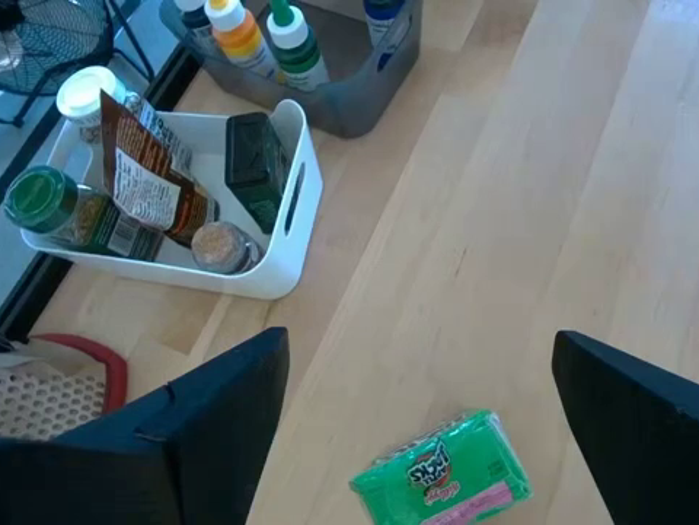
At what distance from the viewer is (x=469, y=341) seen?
33.9 cm

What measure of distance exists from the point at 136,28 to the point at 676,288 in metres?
1.872

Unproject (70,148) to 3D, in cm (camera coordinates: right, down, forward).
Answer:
(-21.7, -8.9, 37.8)

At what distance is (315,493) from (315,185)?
22.9 centimetres

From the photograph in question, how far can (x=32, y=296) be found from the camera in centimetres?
40.6

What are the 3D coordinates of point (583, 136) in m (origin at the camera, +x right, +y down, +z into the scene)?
(0.193, -0.104, 0.376)

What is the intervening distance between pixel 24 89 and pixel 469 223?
1755 mm

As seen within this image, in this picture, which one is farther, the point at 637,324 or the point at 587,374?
the point at 637,324

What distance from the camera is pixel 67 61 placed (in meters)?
1.554

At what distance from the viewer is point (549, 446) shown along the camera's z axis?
0.305 m

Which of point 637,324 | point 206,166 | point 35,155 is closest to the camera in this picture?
point 637,324

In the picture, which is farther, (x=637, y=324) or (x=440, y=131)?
(x=440, y=131)

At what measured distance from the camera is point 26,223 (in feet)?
1.027

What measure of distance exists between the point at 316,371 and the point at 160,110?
0.966 feet

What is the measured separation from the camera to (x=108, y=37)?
152.6cm

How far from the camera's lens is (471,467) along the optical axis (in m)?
0.274

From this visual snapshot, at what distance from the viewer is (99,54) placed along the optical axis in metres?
1.574
